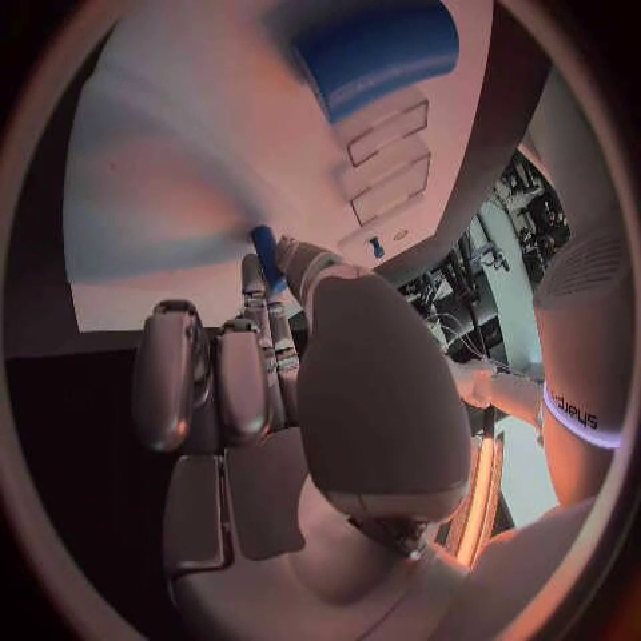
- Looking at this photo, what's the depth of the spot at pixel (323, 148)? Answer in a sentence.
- Measured from the camera, the spot at pixel (323, 148) is 3.7 inches away.
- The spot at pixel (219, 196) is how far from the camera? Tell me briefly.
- The spot at pixel (219, 196) sits 3.7 inches from the camera.
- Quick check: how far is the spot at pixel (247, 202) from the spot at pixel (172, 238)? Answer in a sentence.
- The distance of the spot at pixel (247, 202) from the spot at pixel (172, 238) is about 2.3 inches.
